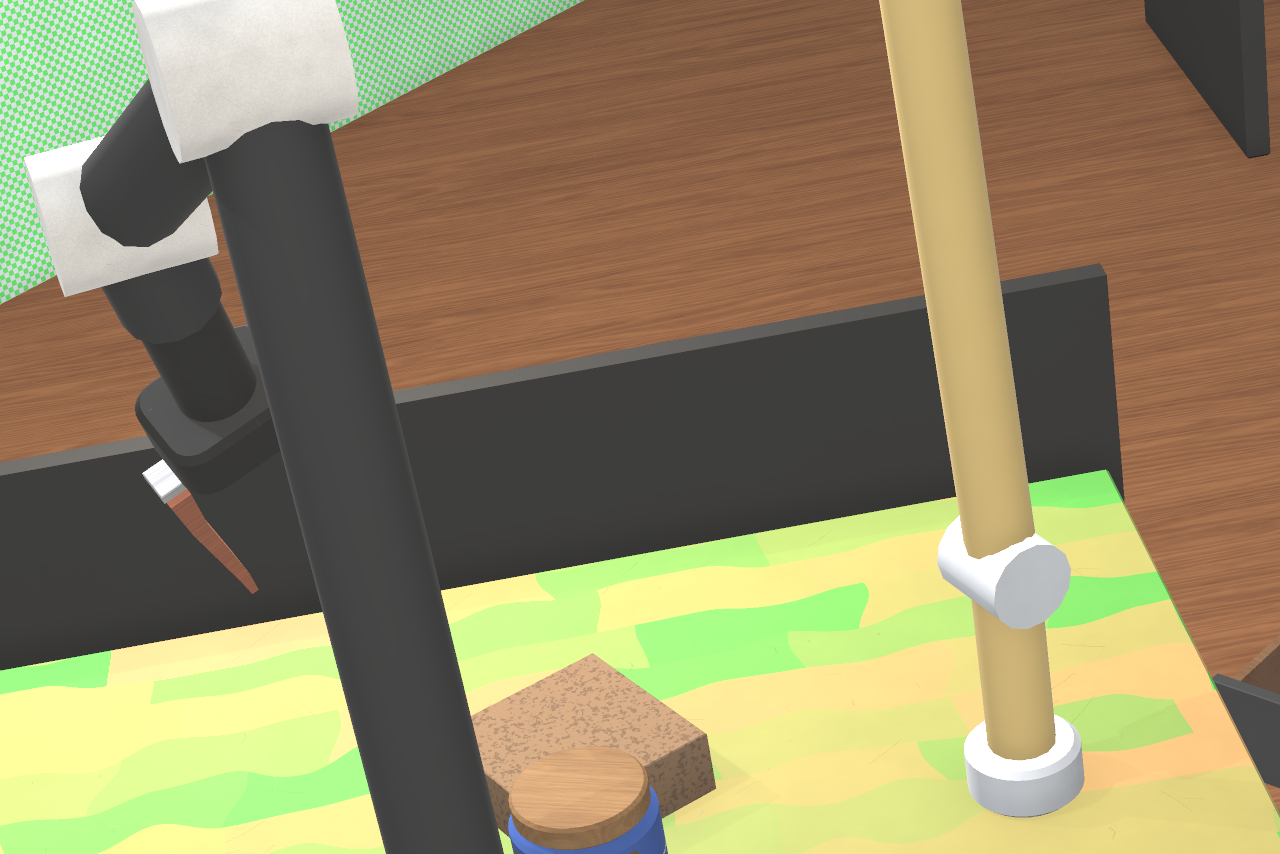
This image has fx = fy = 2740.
Depth to the jar at [585, 805], please. Answer in metres. Use a full sentence.
The jar at [585, 805] lies at roughly 1.50 meters from the camera.
How distant is the jar at [585, 805] from the spot at [975, 58] in metres? Use a full sentence.
The spot at [975, 58] and the jar at [585, 805] are 2.99 meters apart.
whether the spot at [1199, 269] is farther from the viewer than the spot at [1024, 570]
Write 1 for yes and 0 for no.
1
Camera-to-spot at [952, 603] range in metres? Use a full sentence.
Looking through the camera, the spot at [952, 603] is about 1.88 meters away.
Which one is farther, camera-wise: the spot at [1043, 524] or the spot at [1240, 668]? Use a full sentence.
Between the spot at [1240, 668] and the spot at [1043, 524], the one that lies farther from the camera is the spot at [1240, 668].
What's the range from the camera to the spot at [975, 58] in metres? Use a full sentence.
The spot at [975, 58] sits 4.33 meters from the camera.
I want to know how far the spot at [620, 673] is from the camera. Answer in metres. Use a full sentence.
The spot at [620, 673] sits 1.79 meters from the camera.
